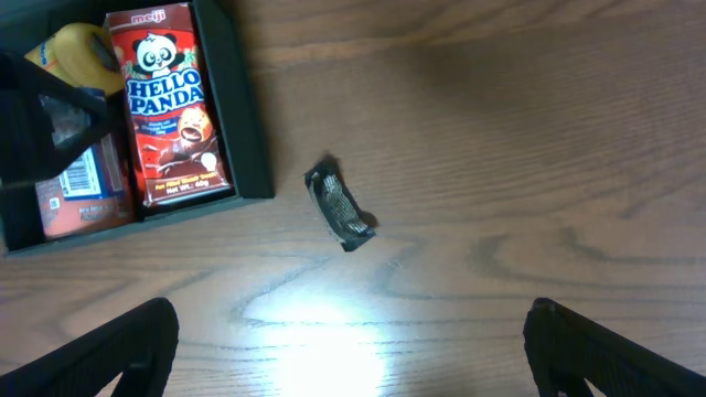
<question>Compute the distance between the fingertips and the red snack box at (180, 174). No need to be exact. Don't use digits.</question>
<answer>twenty-one centimetres</answer>
